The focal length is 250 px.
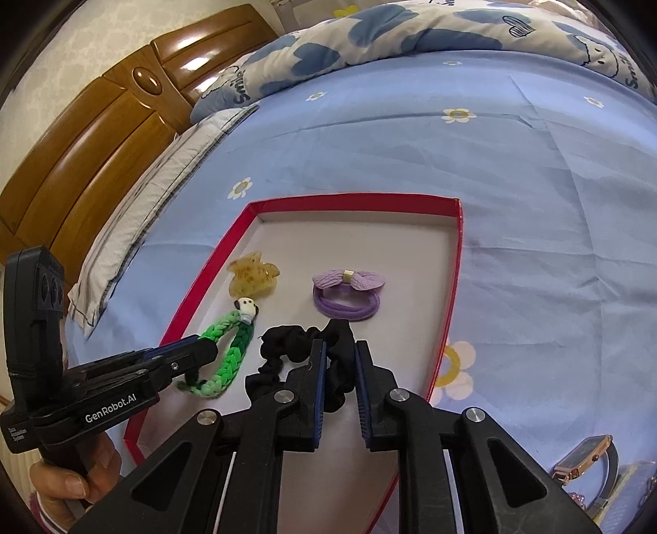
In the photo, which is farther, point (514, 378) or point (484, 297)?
point (484, 297)

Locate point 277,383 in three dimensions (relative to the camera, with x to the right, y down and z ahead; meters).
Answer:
(-0.035, 0.063, 0.146)

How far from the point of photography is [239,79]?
587mm

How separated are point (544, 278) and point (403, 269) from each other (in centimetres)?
10.3

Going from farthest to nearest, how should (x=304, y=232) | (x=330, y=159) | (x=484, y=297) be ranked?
(x=330, y=159)
(x=304, y=232)
(x=484, y=297)

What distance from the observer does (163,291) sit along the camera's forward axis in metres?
0.284

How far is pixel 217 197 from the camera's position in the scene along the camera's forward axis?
35.9 centimetres

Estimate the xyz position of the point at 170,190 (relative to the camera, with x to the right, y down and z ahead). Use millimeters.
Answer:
(-383, -216, 476)

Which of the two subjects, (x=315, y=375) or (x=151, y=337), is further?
(x=151, y=337)

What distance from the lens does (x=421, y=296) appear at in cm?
15.7

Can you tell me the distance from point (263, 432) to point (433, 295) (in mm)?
130

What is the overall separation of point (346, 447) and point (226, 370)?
4.14 inches

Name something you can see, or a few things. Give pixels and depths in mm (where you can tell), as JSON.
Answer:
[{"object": "patterned quilt", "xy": [370, 45]}, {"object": "black scrunchie", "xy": [288, 341], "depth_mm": 154}, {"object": "purple bow hair tie", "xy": [347, 294]}, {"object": "red-rimmed white tray", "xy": [454, 279]}, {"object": "green braided band", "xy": [222, 349]}, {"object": "wooden headboard", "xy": [103, 132]}]

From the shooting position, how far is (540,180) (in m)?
0.157

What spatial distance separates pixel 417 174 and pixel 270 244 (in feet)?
0.520

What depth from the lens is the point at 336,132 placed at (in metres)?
0.319

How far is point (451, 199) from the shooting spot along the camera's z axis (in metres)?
0.156

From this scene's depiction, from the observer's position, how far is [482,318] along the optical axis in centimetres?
13.4
